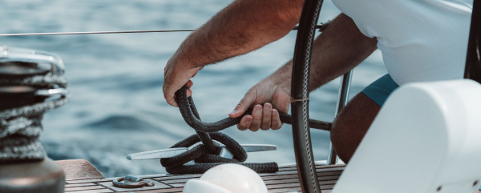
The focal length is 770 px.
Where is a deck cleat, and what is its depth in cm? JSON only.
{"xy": [181, 150], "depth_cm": 140.5}
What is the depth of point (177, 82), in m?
1.38
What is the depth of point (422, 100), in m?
0.78
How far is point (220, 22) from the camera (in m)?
1.33
